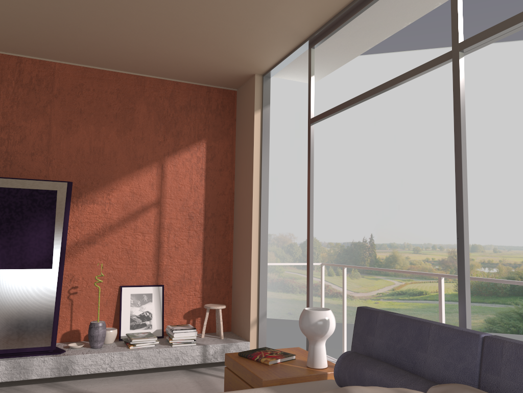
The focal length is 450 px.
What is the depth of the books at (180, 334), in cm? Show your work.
Edges: (166, 332), (197, 334)
Actual size ≈ 31.6 cm
Apparent size = √((197 − 166)² + (334 − 332)²) = 31 px
Depth = focal length × actual size ÷ apparent size = 450 × 31.6 ÷ 31 = 458.7 cm
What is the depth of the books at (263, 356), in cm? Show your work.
Edges: (238, 353), (295, 358)
Actual size ≈ 36.9 cm
Apparent size = √((295 − 238)² + (358 − 353)²) = 57 px
Depth = focal length × actual size ÷ apparent size = 450 × 36.9 ÷ 57 = 291.3 cm
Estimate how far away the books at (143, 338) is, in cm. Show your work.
Edges: (127, 338), (156, 336)
Actual size ≈ 28.6 cm
Apparent size = √((156 − 127)² + (338 − 336)²) = 29 px
Depth = focal length × actual size ÷ apparent size = 450 × 28.6 ÷ 29 = 443.8 cm
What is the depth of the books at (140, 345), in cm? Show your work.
Edges: (126, 344), (158, 343)
Actual size ≈ 32.4 cm
Apparent size = √((158 − 126)² + (344 − 343)²) = 32 px
Depth = focal length × actual size ÷ apparent size = 450 × 32.4 ÷ 32 = 455.6 cm
